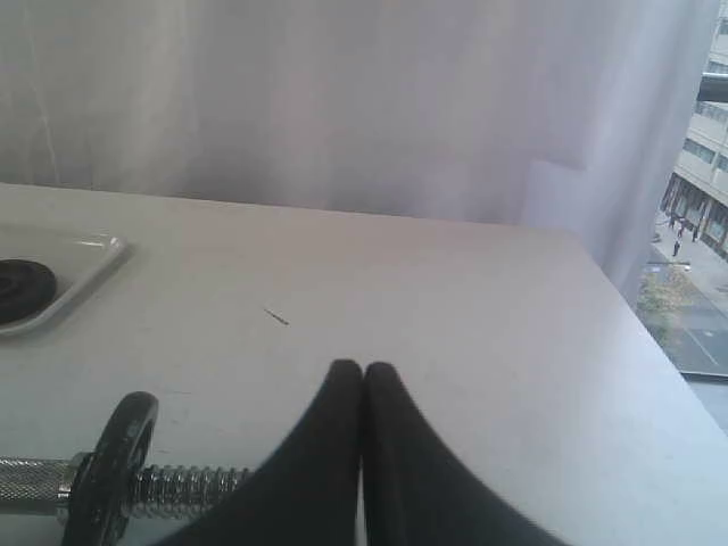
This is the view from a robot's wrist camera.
(1) Depth estimate for the spot at (367,101), please. A rough figure will do. Don't use digits.
Solution: Seventy-three centimetres.
(2) Camera distance of the spot at (515,118)? A rough figure will do. Don't use digits.
Solution: Seventy-three centimetres.
(3) How far back from the lens is the spot at (704,22)? A rough figure will do. Don't use digits.
Solution: Sixty-six centimetres.
(4) How much distance lies between the spot at (704,22) and the spot at (515,118), point to point? A rough figure will do. Don't use digits.
Solution: Twenty-three centimetres.
(5) How far does the camera sit from the spot at (18,218)? A rough figure will do. Don't use digits.
Solution: Sixty-six centimetres.
(6) How far is the spot at (499,217) from the spot at (18,218)? A rough figure will do. Don't use digits.
Solution: Sixty-one centimetres.
(7) How far does the spot at (499,217) lie from the point of view of this shot? A rough figure will do. Don't use digits.
Solution: Eighty centimetres.
(8) From the camera, how far is the spot at (626,125)? A rough figure will do. Don't use digits.
Solution: Seventy-three centimetres.
